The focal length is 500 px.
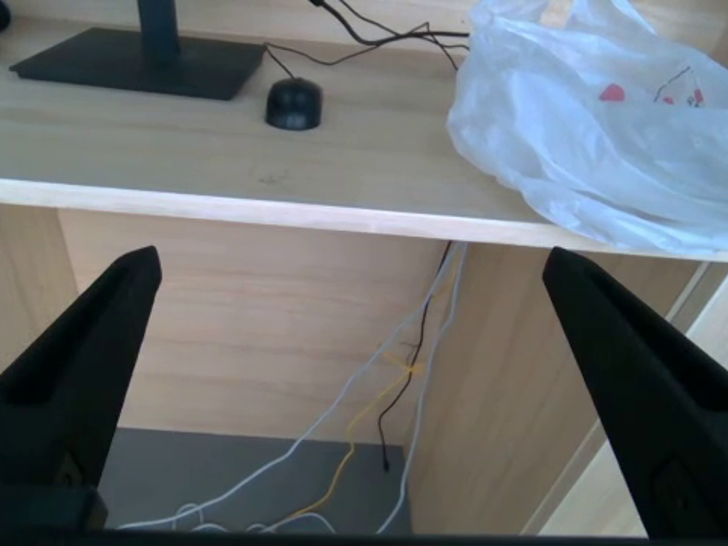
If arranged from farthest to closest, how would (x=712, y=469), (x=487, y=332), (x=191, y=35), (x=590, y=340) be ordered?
(x=487, y=332) → (x=191, y=35) → (x=590, y=340) → (x=712, y=469)

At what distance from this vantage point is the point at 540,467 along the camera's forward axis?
1.993 ft

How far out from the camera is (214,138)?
0.409 m

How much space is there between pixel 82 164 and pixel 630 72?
0.503 meters

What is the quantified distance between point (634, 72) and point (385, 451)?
0.932m

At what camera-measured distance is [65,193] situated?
1.103 feet

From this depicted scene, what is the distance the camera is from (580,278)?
0.399 ft

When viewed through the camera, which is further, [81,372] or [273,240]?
[273,240]

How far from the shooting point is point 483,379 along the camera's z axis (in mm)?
775

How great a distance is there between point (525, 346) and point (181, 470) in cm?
83.4

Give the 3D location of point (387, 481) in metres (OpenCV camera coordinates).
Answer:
(0.051, 0.475, 1.136)

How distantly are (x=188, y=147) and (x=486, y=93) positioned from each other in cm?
23.0

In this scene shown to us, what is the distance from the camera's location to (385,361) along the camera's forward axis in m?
1.034

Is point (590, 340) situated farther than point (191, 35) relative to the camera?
No

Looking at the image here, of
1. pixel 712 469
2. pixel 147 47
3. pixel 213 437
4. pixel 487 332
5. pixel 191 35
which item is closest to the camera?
pixel 712 469

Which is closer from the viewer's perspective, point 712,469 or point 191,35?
point 712,469

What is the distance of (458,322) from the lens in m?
0.879

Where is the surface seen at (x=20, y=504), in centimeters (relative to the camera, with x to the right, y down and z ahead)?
(-4.5, 3.0, 6.0)

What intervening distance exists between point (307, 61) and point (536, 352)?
45.0cm

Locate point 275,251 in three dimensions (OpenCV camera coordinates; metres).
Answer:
(-0.163, -0.039, 0.896)

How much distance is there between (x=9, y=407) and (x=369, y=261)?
0.844m

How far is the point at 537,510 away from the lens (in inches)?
23.96

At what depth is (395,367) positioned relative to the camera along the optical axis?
104.4cm
